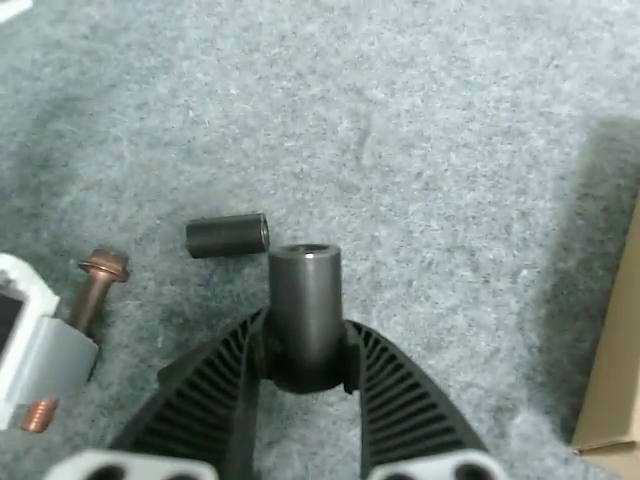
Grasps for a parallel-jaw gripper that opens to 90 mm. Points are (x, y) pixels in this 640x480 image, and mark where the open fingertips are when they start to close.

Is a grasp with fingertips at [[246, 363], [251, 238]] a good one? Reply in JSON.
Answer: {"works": false, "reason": "finger_hits_object"}

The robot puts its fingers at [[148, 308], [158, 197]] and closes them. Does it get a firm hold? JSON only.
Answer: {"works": false, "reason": "misses"}

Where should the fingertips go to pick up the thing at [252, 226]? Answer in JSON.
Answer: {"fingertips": [[227, 280], [232, 206]]}

